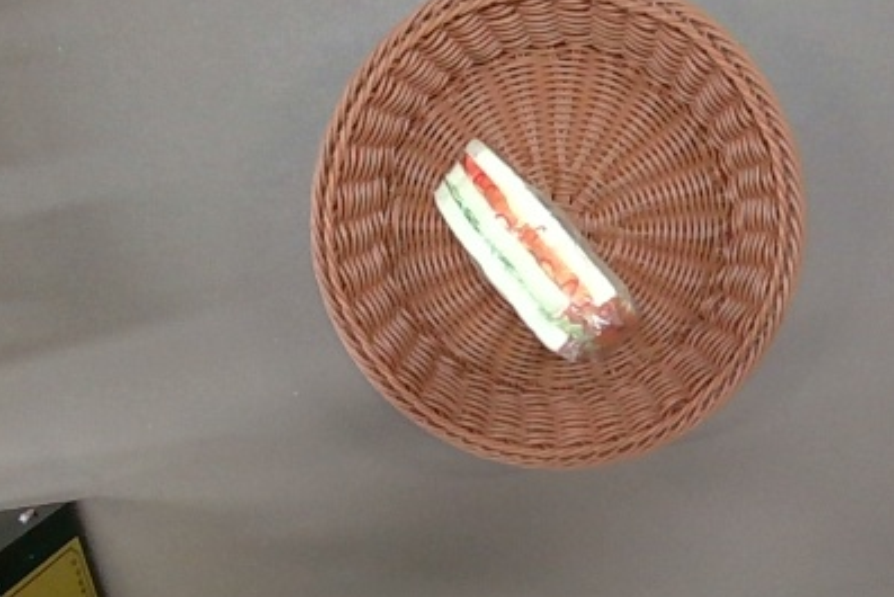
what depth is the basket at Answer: About 56.1cm
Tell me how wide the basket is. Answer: About 29.1cm
